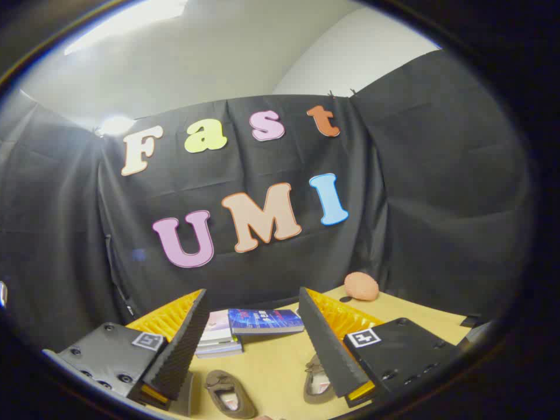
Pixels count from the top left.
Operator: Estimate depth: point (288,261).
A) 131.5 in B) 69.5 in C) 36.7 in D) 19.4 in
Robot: C) 36.7 in
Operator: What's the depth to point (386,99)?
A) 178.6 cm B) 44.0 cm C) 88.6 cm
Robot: C) 88.6 cm
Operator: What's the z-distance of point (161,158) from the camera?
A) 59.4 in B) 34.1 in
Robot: B) 34.1 in
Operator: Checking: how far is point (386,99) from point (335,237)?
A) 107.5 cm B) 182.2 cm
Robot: A) 107.5 cm
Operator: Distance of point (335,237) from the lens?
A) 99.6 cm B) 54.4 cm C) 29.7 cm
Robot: A) 99.6 cm
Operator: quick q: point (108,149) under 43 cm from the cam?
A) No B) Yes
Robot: A) No
